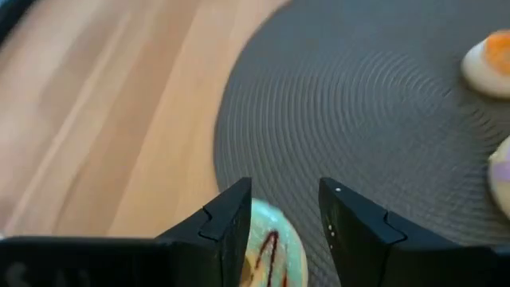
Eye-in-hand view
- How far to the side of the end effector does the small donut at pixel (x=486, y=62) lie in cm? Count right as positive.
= 15.3
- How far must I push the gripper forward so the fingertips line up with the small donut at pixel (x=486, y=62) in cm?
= 9.6
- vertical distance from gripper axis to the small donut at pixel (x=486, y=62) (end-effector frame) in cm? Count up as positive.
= 4.9
